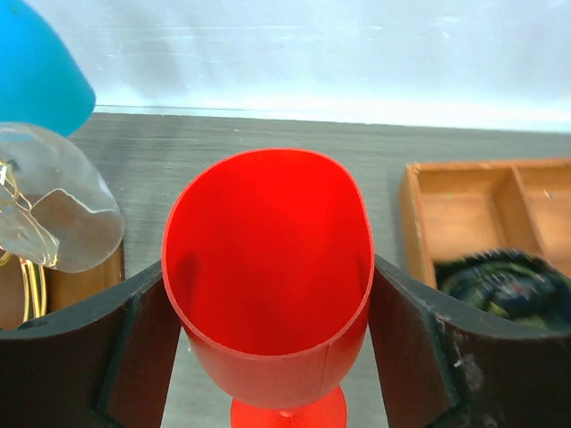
From the viewpoint of this photo, the spot at pixel (519, 314) is 230 mm away.
Seen from the camera, the spot at pixel (462, 77) lies at a depth of 363 mm.
The spot at pixel (287, 30) lies at roughly 348 mm from the camera.
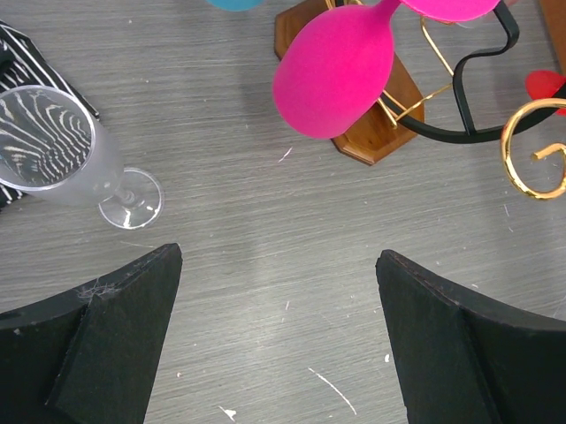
From the viewpoint of this photo, the spot at pixel (271, 87) is 415 mm away.
Seen from the camera, the spot at pixel (154, 331) lies at a depth of 119 mm.
The spot at pixel (136, 143) lies at roughly 376 mm from the camera.
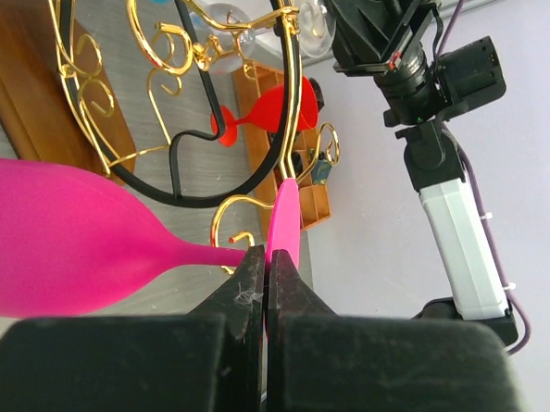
From the viewpoint of this photo, the spot at pixel (128, 233) is 161 mm away.
Seen from the camera, the spot at pixel (365, 243) lies at a depth of 901 mm.
The spot at pixel (428, 200) lies at roughly 449 mm from the camera.
